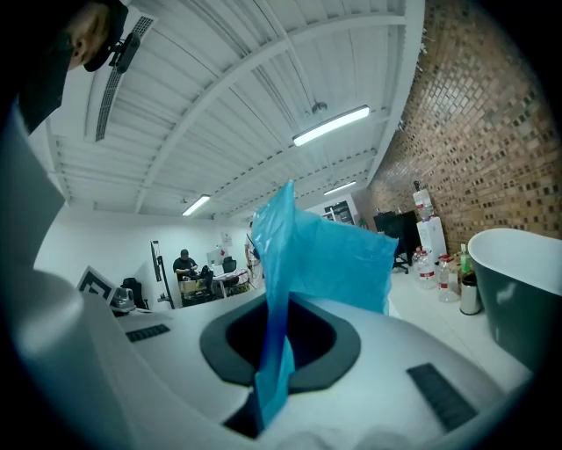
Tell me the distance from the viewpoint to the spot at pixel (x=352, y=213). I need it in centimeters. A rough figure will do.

~479 centimeters

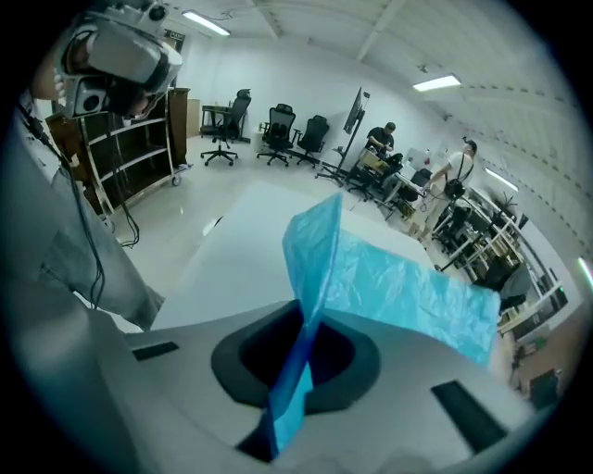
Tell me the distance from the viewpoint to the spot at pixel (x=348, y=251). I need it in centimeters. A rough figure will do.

~27 centimeters

